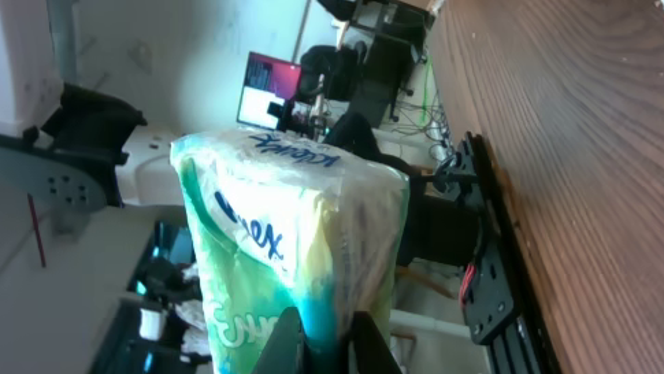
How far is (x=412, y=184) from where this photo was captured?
1.367ft

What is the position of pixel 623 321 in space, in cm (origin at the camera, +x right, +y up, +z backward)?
(18.9, -8.7, -28.5)

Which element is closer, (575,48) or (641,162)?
(641,162)

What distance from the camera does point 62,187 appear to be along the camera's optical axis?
0.36 m

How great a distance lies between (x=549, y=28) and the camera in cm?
46.3

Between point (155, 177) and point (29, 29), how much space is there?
0.454 feet

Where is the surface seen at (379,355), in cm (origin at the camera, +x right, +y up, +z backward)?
(0.8, -2.7, -7.1)

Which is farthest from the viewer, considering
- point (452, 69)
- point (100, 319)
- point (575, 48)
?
point (100, 319)

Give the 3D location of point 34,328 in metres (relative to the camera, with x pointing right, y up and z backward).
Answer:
(-2.375, -1.126, -3.617)

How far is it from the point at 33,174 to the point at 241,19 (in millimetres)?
3440

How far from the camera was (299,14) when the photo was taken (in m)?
3.45

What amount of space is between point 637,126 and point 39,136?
452 mm

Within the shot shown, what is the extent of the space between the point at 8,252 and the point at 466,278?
420.7cm

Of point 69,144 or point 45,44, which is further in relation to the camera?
point 69,144

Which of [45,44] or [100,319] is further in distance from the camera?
[100,319]

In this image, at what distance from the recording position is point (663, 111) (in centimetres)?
29.2

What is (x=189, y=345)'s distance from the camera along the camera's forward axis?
138.2 centimetres

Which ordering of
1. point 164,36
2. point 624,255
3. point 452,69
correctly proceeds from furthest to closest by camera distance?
point 164,36 → point 452,69 → point 624,255

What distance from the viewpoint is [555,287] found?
35.8 cm

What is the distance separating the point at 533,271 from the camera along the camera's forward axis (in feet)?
1.28

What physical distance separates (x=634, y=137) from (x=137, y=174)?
15.14 inches

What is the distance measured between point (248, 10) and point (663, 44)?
3.52 metres

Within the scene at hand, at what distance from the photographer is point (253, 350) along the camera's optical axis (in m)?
0.11
